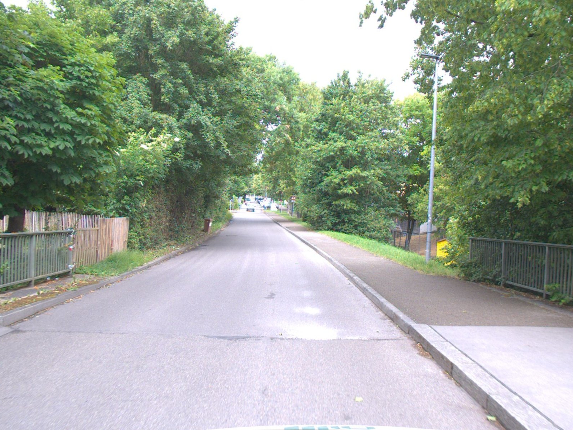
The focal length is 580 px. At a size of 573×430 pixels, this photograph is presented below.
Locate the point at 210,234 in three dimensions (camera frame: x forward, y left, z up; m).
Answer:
(39.00, 5.08, -1.24)

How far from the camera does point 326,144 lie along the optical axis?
4425cm

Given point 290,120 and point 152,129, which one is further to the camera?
point 290,120

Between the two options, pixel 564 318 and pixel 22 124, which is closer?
pixel 564 318

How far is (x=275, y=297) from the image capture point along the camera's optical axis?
433 inches

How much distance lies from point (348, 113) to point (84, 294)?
34.2 m

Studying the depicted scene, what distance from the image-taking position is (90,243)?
577 inches

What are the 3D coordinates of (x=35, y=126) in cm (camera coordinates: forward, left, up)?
(1100, 473, 159)

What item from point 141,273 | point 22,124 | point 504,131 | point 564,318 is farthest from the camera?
point 141,273

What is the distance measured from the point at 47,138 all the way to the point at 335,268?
901cm

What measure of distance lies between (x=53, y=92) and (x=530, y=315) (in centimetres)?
951

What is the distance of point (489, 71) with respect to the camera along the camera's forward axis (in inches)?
383

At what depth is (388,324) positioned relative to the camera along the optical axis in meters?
8.55

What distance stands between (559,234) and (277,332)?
19.1 feet

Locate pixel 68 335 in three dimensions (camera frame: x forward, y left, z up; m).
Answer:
(7.53, 2.80, -1.48)

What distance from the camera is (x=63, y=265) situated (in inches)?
503

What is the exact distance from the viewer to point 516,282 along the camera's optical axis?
1199 centimetres

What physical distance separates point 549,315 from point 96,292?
834cm

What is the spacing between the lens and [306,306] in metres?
10.1

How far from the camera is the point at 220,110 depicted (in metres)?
24.3

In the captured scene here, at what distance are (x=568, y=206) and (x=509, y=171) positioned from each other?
3644mm

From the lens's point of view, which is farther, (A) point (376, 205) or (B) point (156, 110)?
(A) point (376, 205)

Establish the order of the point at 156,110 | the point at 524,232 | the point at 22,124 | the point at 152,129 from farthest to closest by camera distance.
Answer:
the point at 156,110 > the point at 152,129 > the point at 524,232 > the point at 22,124
